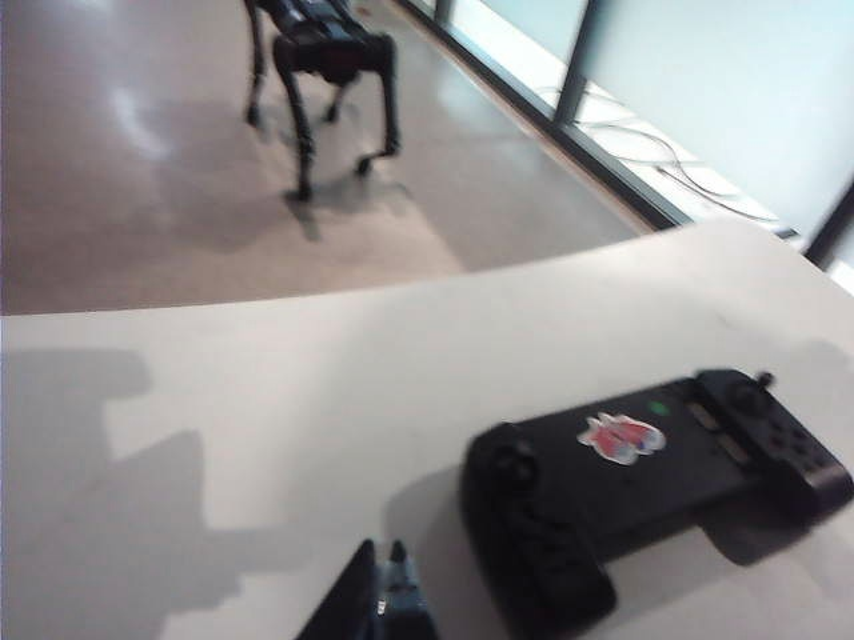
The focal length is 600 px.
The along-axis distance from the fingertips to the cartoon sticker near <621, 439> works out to 214 mm.
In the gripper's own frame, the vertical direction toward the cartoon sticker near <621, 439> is down.
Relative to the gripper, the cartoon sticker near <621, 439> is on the right.
